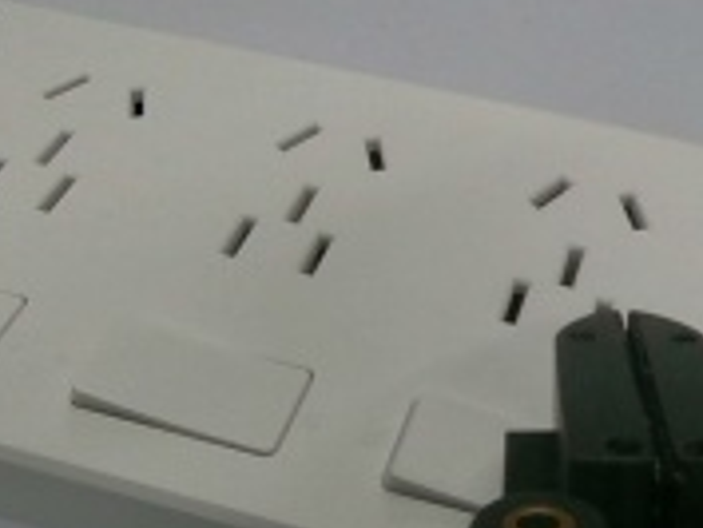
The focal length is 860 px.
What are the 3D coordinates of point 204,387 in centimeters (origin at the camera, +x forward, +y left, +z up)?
(12.0, 1.9, -1.7)

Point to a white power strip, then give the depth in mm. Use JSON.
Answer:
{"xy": [351, 283], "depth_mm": 130}

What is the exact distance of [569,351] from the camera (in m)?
0.093

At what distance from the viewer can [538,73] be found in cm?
19.7

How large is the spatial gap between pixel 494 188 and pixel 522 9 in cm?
9.1

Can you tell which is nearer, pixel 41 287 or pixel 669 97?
pixel 41 287

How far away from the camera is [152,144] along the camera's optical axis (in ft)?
0.510

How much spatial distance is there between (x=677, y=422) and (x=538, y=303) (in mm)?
49

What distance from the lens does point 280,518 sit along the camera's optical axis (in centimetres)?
10.8

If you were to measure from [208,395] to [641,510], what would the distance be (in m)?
0.065

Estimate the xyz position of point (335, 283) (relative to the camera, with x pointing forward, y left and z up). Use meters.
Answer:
(0.131, 0.002, -0.003)

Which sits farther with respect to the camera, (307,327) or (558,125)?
(558,125)

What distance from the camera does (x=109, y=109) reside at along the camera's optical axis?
0.163 meters

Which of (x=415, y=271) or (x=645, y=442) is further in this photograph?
(x=415, y=271)

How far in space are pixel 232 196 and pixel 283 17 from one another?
89 mm

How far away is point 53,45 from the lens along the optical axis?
17.6 centimetres

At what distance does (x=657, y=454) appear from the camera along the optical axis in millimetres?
74

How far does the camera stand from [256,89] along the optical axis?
0.162 m
